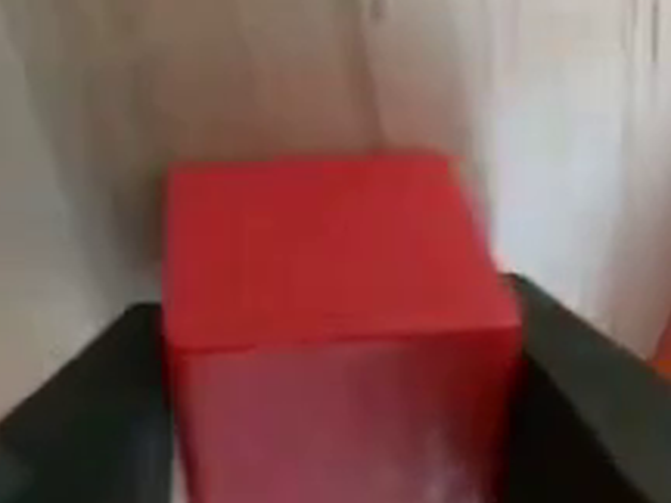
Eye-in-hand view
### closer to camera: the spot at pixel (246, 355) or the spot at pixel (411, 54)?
The spot at pixel (246, 355), I think.

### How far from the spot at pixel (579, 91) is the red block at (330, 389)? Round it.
approx 4 cm

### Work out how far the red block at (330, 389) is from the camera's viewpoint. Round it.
Looks like 9 cm.

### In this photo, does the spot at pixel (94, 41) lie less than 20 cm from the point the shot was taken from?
yes

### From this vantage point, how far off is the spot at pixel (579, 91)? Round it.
Looks like 11 cm.

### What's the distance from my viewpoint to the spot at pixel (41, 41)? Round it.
I'd say 10 cm.

